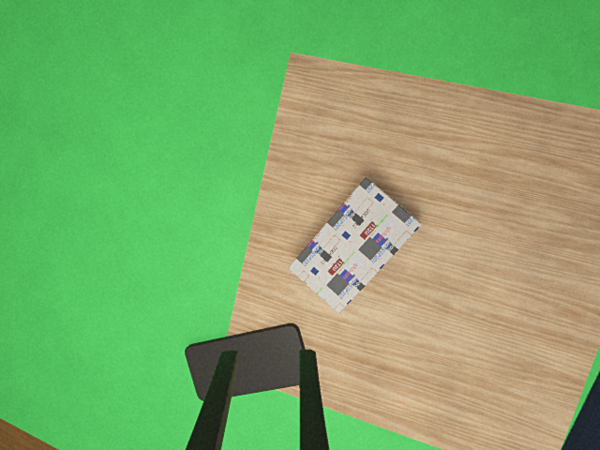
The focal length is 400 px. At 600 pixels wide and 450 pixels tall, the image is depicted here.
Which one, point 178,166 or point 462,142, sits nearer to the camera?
point 462,142

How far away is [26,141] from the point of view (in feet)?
1.721

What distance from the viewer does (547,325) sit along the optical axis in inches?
16.02

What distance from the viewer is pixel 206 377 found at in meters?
0.489

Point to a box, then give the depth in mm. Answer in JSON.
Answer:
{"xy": [354, 245], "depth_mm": 405}

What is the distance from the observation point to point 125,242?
507 mm

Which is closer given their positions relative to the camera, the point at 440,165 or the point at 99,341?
the point at 440,165

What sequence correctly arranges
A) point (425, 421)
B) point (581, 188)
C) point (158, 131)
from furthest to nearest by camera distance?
point (158, 131)
point (425, 421)
point (581, 188)

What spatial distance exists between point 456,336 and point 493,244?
10.6 cm

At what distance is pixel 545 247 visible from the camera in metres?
0.400

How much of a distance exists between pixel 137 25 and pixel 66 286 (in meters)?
0.347

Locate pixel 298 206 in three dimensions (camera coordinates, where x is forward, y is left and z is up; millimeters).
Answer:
(452, 2, 21)

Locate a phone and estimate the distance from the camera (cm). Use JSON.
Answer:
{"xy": [256, 362], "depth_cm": 47.3}

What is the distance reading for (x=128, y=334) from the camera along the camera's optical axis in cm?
51.8

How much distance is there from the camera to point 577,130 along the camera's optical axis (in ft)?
1.262

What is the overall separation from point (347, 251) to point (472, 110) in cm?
19.2

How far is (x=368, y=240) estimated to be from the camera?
0.401m

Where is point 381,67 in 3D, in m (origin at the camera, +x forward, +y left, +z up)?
(0.419, -0.086, 0.167)

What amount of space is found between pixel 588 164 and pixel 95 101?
0.556 metres
